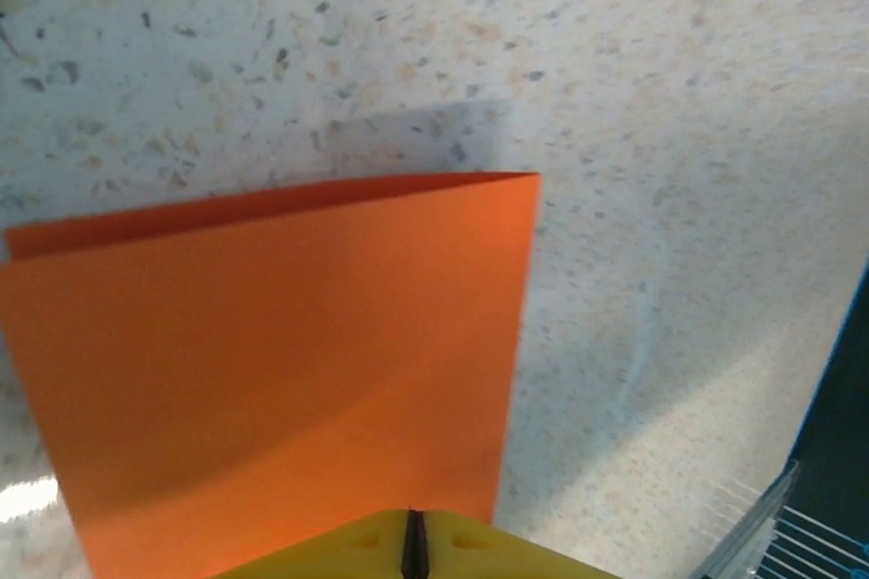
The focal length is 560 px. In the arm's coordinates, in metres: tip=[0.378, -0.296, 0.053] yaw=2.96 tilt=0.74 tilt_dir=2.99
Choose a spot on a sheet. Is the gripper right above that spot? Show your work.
Sheet: at (279, 344)
Going straight down, the gripper lands at: (323, 457)
Offset right in the image ≈ -0.007 m
Offset up in the image ≈ 0.028 m
Image right, in the arm's axes = (cos(yaw), sin(yaw)) = (cos(2.96), sin(2.96)) = (-0.984, 0.181)
Image up, in the arm's axes = (-sin(yaw), cos(yaw)) = (-0.181, -0.984)
Move = offset right × image right + offset up × image up = -0.007 × (-0.984, 0.181) + 0.028 × (-0.181, -0.984) = (0.002, -0.029) m
New position = tip + move = (0.378, -0.296) + (0.002, -0.029) = (0.380, -0.325) m
Length of the move = √(0.002² + (-0.029)²) = 0.029 m
Lined up (within 0.02 m)? 0.029 ≥ 0.02, so no
